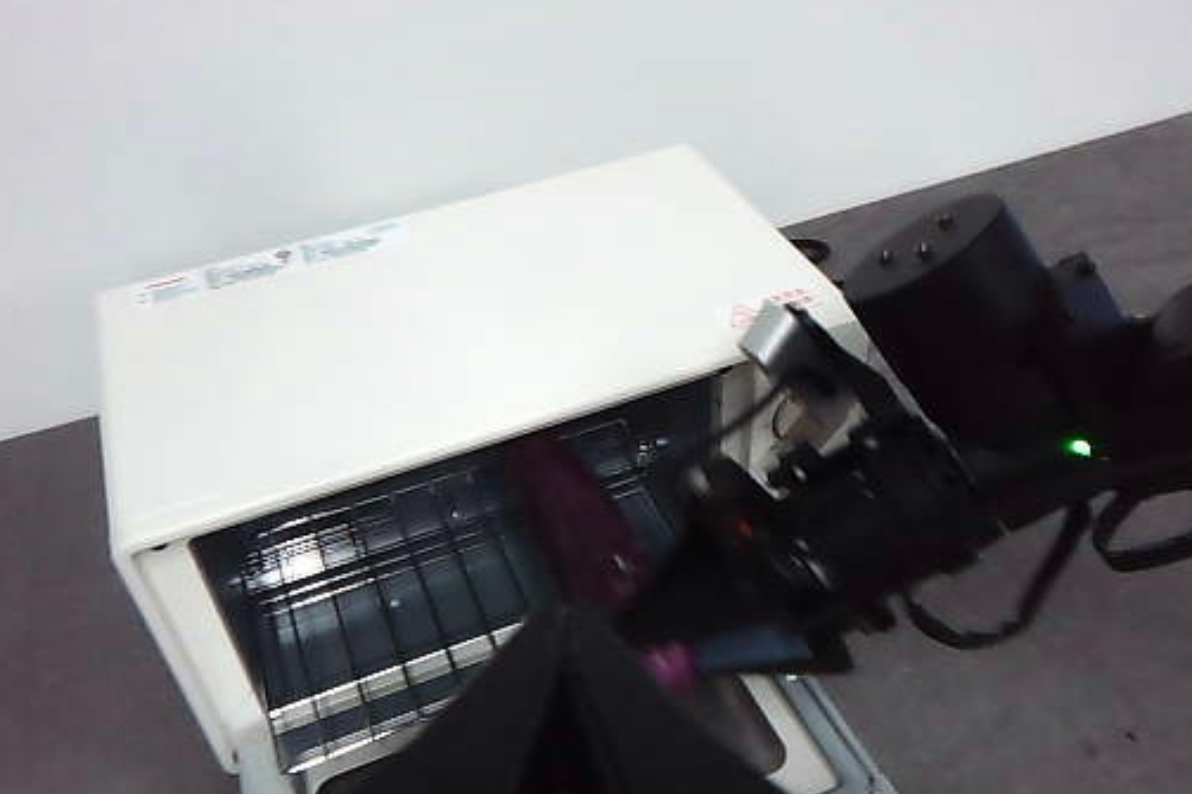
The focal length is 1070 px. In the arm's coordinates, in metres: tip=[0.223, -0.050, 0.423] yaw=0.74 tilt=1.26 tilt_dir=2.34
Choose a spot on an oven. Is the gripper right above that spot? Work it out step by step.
Oven: at (451, 328)
Going straight down, the gripper lands: below the picture
Error right in the picture: about -0.073 m
Error up in the picture: about 0.373 m
Picture right, in the arm's axes = (cos(yaw), sin(yaw)) = (cos(0.74), sin(0.74)) = (0.738, 0.674)
Picture up, in the arm's axes = (-sin(yaw), cos(yaw)) = (-0.674, 0.738)
Move = error right * picture right + error up * picture up = -0.073 * (0.738, 0.674) + 0.373 * (-0.674, 0.738) = (-0.305, 0.226) m
New position = tip + move = (0.223, -0.050) + (-0.305, 0.226) = (-0.082, 0.176) m
Distance to move = sqrt((-0.305)^2 + 0.226^2) = 0.380 m
Lined up (within 0.02 m)? 0.380 >= 0.02, so no
